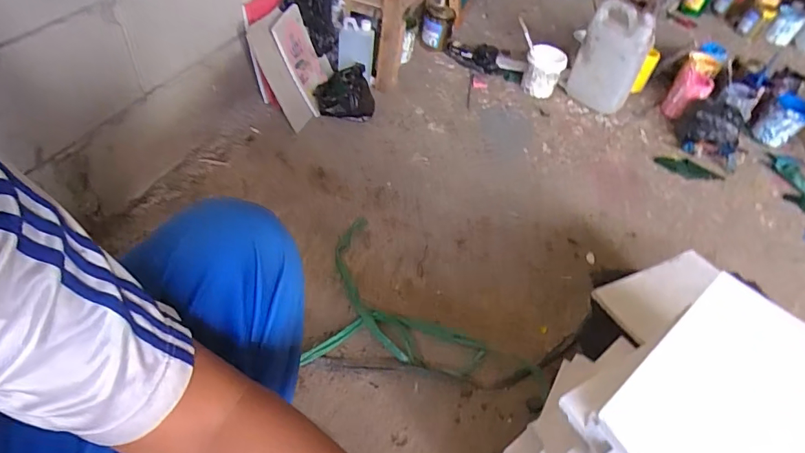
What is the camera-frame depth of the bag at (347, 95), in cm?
139.8
